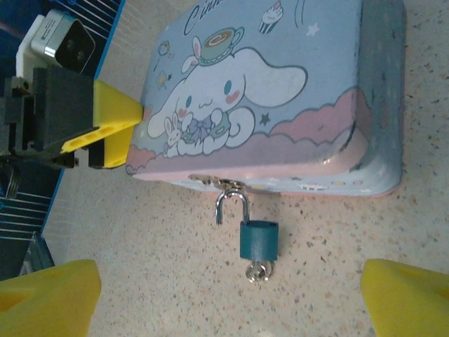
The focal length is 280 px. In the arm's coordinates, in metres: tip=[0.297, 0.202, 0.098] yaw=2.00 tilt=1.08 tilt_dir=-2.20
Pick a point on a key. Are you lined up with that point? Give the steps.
Key: pixel (259, 269)
Spot straight below the gripper: (339, 279)
Gap right in the picture ≈ -0.049 m
Gap up in the picture ≈ 0.008 m
Picture right, in the arm's axes = (cos(yaw), sin(yaw)) = (cos(2.00), sin(2.00)) = (-0.416, 0.909)
Picture up, in the arm's axes = (-sin(yaw), cos(yaw)) = (-0.909, -0.416)
Move = gap right · picture right + gap up · picture up = -0.049 · (-0.416, 0.909) + 0.008 · (-0.909, -0.416) = (0.013, -0.048) m
Target = tip + move = (0.297, 0.202) + (0.013, -0.048) = (0.310, 0.154) m
Length of the move = √(0.013² + (-0.048)²) = 0.050 m
Lined up (within 0.02 m)? 0.050 ≥ 0.02, so no
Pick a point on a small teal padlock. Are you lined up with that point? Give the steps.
Small teal padlock: pixel (259, 239)
Spot straight below the gripper: (339, 279)
Gap right in the picture ≈ -0.037 m
Gap up in the picture ≈ 0.025 m
Picture right, in the arm's axes = (cos(yaw), sin(yaw)) = (cos(2.00), sin(2.00)) = (-0.416, 0.909)
Picture up, in the arm's axes = (-sin(yaw), cos(yaw)) = (-0.909, -0.416)
Move = gap right · picture right + gap up · picture up = -0.037 · (-0.416, 0.909) + 0.025 · (-0.909, -0.416) = (-0.007, -0.044) m
Target = tip + move = (0.297, 0.202) + (-0.007, -0.044) = (0.290, 0.158) m
Length of the move = √((-0.007)² + (-0.044)²) = 0.045 m
Lined up (within 0.02 m)? 0.045 ≥ 0.02, so no
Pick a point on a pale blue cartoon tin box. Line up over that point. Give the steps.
Pale blue cartoon tin box: pixel (280, 84)
Spot straight below the gripper: (339, 279)
Gap right in the picture ≈ 0.021 m, ignoring height (the point only appears left of the landing spot because of the viewpoint)
Gap up in the picture ≈ 0.076 m
Picture right, in the arm's axes = (cos(yaw), sin(yaw)) = (cos(2.00), sin(2.00)) = (-0.416, 0.909)
Picture up, in the arm's axes = (-sin(yaw), cos(yaw)) = (-0.909, -0.416)
Move = gap right · picture right + gap up · picture up = 0.021 · (-0.416, 0.909) + 0.076 · (-0.909, -0.416) = (-0.078, -0.013) m
Target = tip + move = (0.297, 0.202) + (-0.078, -0.013) = (0.219, 0.189) m
Length of the move = √((-0.078)² + (-0.013)²) = 0.079 m
Lined up before moving (within 0.02 m)? 0.079 ≥ 0.02, so no
